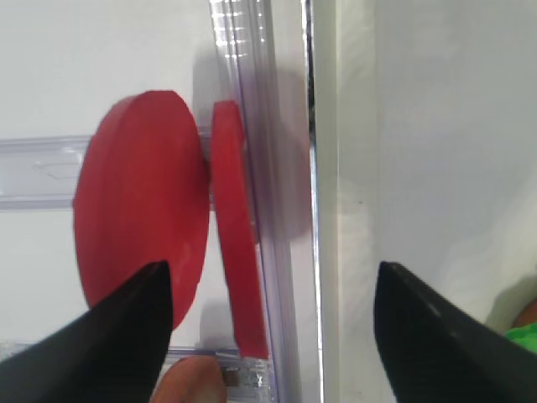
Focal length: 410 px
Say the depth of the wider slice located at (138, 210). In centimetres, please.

11.2 cm.

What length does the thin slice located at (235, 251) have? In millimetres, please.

77 mm.

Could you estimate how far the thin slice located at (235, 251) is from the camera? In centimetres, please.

10.5 cm.

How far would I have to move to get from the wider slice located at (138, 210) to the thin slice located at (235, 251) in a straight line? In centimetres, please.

2.9 cm.

